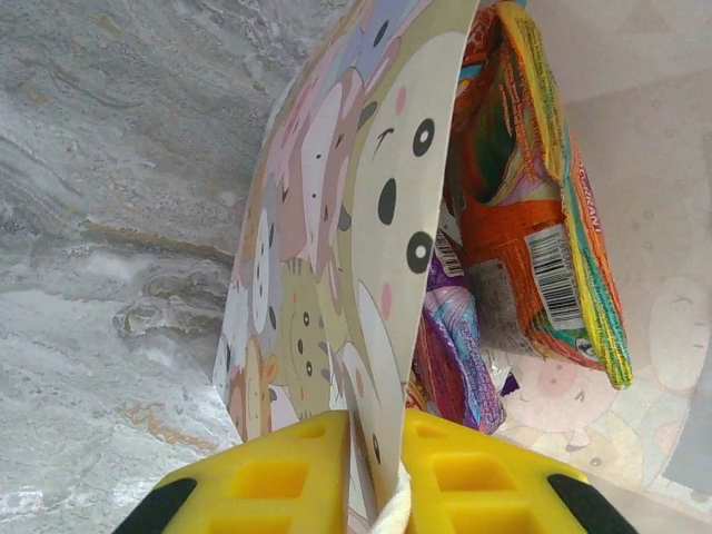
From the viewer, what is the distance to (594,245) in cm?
15.0

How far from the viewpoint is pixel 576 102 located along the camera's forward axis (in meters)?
0.185

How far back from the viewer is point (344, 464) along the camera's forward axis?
0.069 metres

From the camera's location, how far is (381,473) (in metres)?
0.072

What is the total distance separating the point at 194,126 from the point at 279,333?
20.4 centimetres

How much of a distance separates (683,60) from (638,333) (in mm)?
115

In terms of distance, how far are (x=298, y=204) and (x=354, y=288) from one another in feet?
0.190

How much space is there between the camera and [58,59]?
25.8cm

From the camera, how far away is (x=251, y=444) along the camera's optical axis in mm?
73

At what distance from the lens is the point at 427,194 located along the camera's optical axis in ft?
0.205

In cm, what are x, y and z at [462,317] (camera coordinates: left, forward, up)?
(-3.8, 16.4, -1.9)

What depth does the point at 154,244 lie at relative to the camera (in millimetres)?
284

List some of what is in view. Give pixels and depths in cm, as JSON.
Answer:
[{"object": "orange packet", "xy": [517, 239], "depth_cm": 16.8}, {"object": "purple packet", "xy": [451, 345], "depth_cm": 15.8}]

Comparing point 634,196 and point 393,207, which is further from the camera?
point 634,196

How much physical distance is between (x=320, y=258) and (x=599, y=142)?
154 millimetres

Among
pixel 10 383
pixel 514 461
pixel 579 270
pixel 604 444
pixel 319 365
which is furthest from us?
pixel 10 383

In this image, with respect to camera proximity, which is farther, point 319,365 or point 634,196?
point 634,196

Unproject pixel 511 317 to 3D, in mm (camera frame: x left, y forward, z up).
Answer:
(-63, 184, -21)
